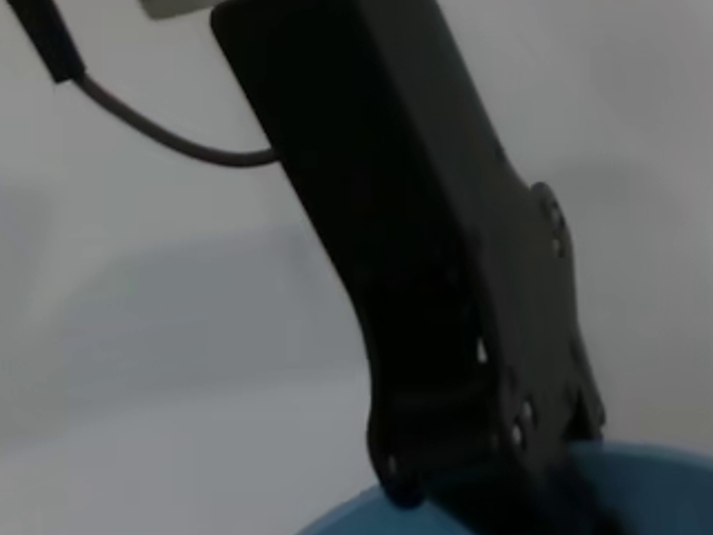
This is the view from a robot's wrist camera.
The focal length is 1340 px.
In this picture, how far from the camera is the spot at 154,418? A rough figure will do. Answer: roughly 44 cm
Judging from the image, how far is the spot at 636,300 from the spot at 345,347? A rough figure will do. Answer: roughly 10 cm
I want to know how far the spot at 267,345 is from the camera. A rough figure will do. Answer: roughly 45 cm
